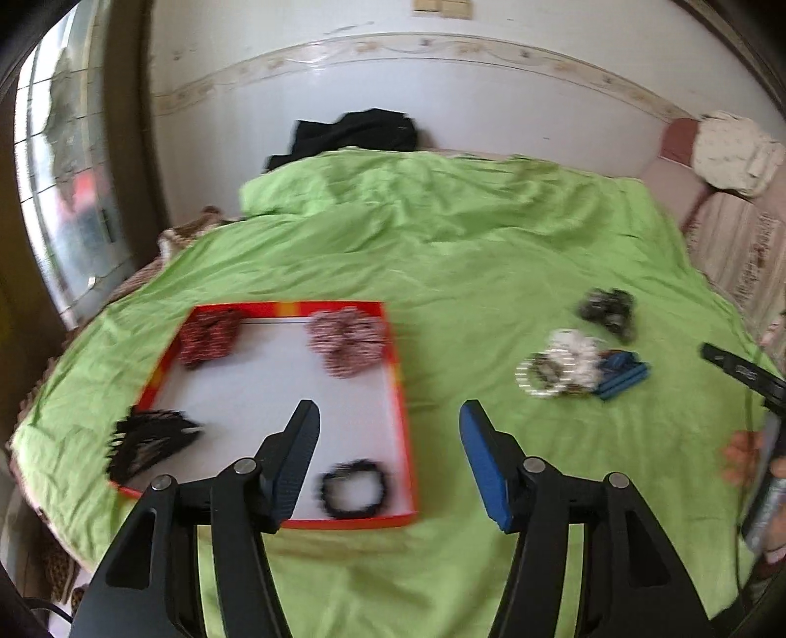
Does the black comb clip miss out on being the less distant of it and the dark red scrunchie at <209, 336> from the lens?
No.
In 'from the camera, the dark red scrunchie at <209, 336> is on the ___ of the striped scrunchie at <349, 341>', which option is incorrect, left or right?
Right.
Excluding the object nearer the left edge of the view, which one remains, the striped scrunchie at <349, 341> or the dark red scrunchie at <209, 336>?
The striped scrunchie.
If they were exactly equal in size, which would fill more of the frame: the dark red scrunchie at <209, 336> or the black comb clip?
The black comb clip.
